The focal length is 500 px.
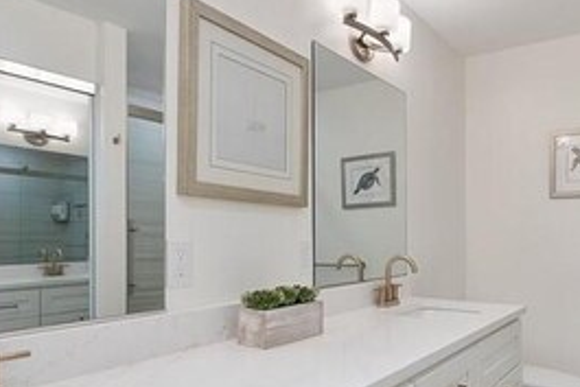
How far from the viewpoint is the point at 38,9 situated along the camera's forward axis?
1.10 m

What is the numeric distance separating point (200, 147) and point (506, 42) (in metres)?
2.18

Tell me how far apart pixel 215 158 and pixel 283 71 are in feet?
1.44

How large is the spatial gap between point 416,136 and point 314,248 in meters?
1.01

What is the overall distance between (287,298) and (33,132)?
73 cm

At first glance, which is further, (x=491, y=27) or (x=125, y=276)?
(x=491, y=27)

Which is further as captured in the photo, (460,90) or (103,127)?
(460,90)

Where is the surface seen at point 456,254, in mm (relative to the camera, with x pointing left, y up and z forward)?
(-976, -366, 2790)

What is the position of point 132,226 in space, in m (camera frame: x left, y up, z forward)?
(0.36, -0.08, 1.20)

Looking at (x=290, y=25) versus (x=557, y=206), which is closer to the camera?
(x=290, y=25)

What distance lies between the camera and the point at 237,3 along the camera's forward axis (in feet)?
4.97

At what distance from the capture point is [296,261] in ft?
5.47

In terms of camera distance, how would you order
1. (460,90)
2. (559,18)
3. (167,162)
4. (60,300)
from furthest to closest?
(460,90) → (559,18) → (167,162) → (60,300)

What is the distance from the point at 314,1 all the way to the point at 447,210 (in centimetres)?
143

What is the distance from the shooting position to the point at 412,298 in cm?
227

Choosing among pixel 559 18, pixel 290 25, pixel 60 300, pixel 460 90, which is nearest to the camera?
pixel 60 300

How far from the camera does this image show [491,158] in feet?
9.40

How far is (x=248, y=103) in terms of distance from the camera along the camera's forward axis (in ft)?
4.99

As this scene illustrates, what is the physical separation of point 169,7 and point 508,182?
2179 millimetres

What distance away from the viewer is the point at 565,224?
8.45 ft

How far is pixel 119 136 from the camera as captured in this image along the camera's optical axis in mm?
1199

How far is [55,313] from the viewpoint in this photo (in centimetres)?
104

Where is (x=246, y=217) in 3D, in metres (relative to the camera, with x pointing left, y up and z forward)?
(0.12, -0.08, 1.50)
